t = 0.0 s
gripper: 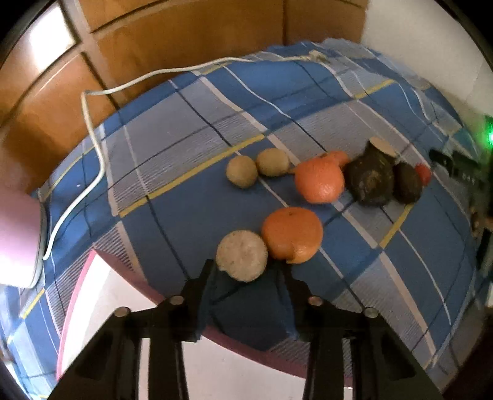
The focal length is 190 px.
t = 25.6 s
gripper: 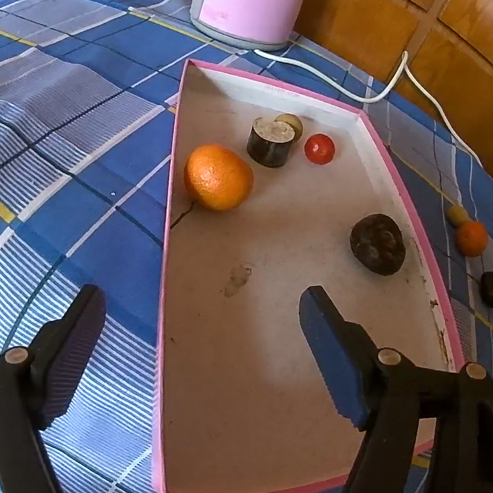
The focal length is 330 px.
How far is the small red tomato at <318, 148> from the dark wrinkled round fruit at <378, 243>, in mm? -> 90
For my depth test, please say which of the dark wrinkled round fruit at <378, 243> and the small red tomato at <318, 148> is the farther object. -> small red tomato
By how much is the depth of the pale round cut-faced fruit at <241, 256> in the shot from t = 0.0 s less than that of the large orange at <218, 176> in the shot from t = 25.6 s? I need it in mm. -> 64
